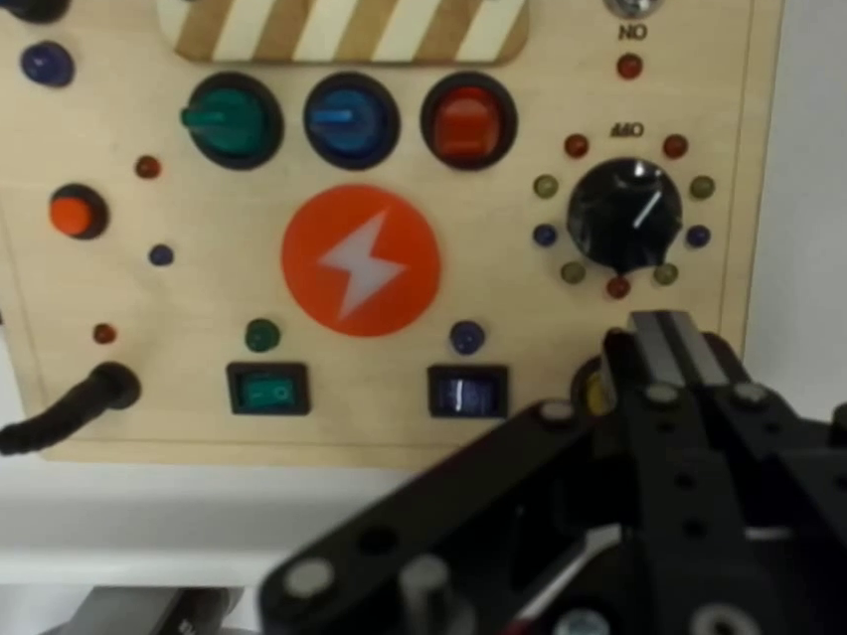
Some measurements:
Would a person carrying the light-tan rectangular wooden board @ (48, 137) over to the knob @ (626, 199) have to move it toward the right or the left side of the photo?
right
Would the knob turn out narrow enough for fingers spreading to 5.4 cm? Reply YES or NO.
YES.
